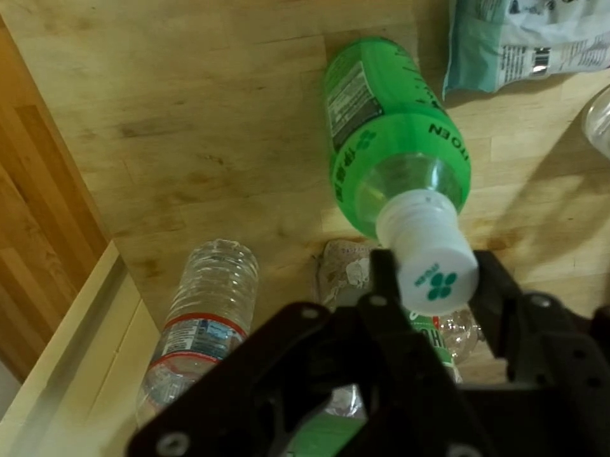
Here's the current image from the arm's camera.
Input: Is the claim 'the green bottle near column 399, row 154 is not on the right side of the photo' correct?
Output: No
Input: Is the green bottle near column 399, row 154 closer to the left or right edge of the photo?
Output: Right
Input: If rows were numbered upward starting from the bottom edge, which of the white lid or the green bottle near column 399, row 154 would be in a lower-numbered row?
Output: The white lid
